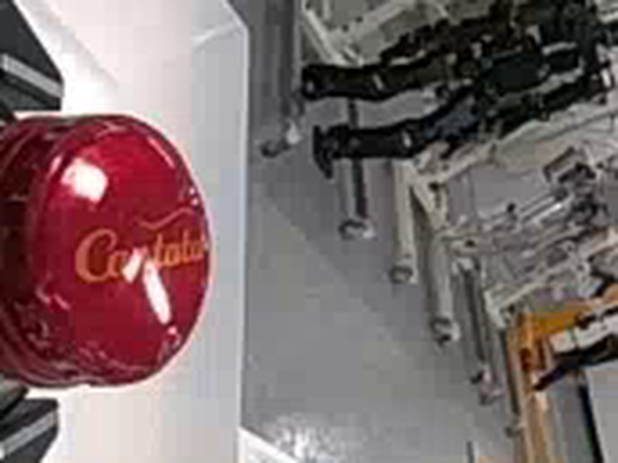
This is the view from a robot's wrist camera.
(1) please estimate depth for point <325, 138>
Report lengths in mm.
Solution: 3047
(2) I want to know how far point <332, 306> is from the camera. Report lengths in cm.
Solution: 278.8
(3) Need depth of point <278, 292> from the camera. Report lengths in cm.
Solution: 241.1
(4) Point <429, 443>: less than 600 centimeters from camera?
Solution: Yes.
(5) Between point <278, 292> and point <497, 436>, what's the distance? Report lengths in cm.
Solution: 258.0
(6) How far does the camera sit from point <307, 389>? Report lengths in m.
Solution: 2.385
